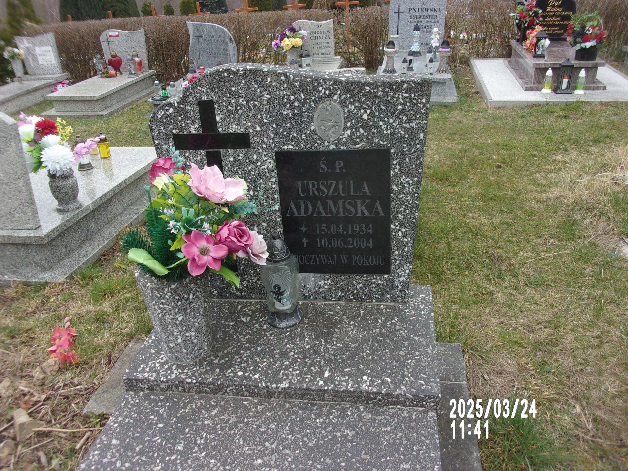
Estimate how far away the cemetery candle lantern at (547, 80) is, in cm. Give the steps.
Edge pixels: (550, 67), (546, 93)
True size ≈ 27.1 cm
Size in the image = √((550 - 546)² + (93 - 67)²) = 26 px
Focal length ≈ 510 px
Distance = focal length × true size / size in the image = 510 × 27.1 / 26 = 531.6 cm
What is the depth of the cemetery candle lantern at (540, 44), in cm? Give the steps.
Edge pixels: (543, 30), (538, 57)
True size ≈ 30.7 cm
Size in the image = √((543 - 538)² + (57 - 30)²) = 27 px
Distance = focal length × true size / size in the image = 510 × 30.7 / 27 = 579.9 cm
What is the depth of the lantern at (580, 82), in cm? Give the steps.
Edge pixels: (583, 68), (578, 94)
True size ≈ 27.4 cm
Size in the image = √((583 - 578)² + (94 - 68)²) = 26 px
Distance = focal length × true size / size in the image = 510 × 27.4 / 26 = 537.5 cm
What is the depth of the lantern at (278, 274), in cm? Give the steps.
Edge pixels: (275, 232), (283, 328)
True size ≈ 31.8 cm
Size in the image = √((283 - 275)² + (328 - 232)²) = 96 px
Distance = focal length × true size / size in the image = 510 × 31.8 / 96 = 168.9 cm
